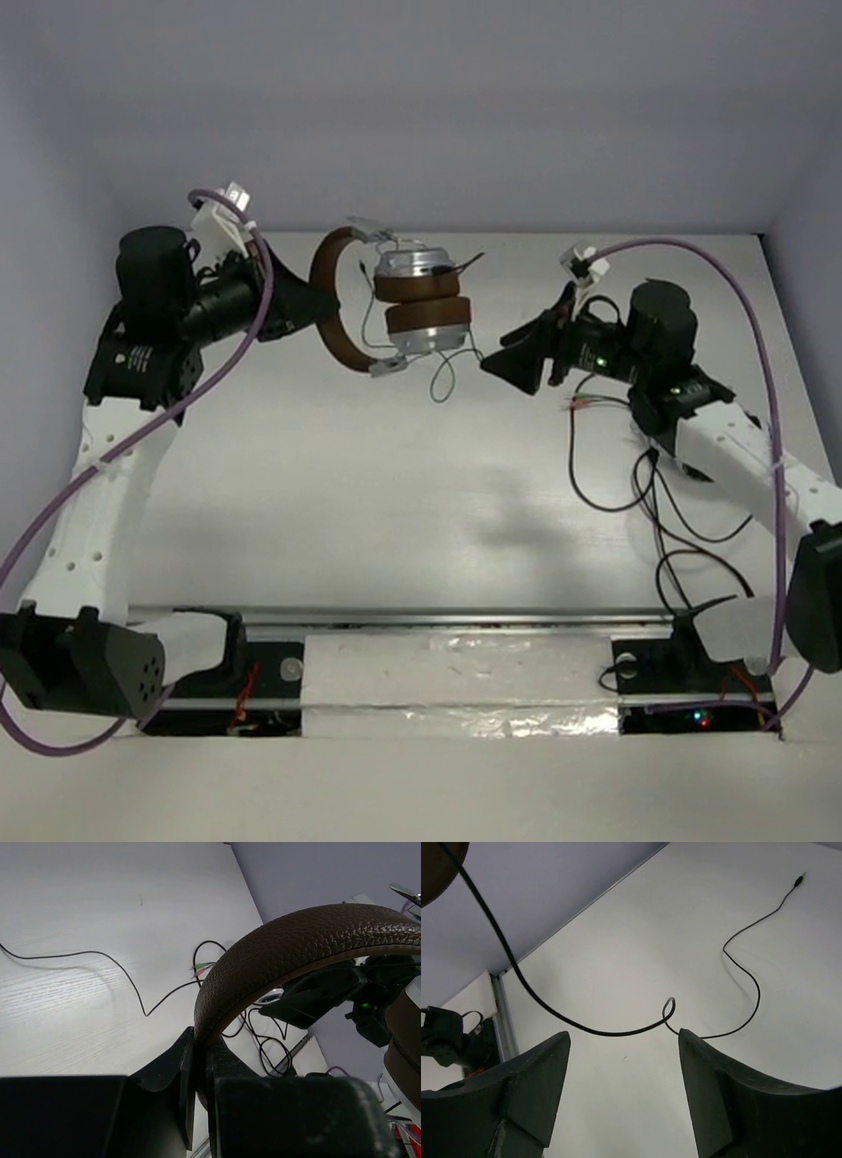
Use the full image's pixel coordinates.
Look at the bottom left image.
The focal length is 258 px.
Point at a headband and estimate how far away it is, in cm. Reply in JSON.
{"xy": [296, 941], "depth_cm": 9.2}
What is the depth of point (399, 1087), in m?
0.16
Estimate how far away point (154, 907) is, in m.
0.58
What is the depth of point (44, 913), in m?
0.42
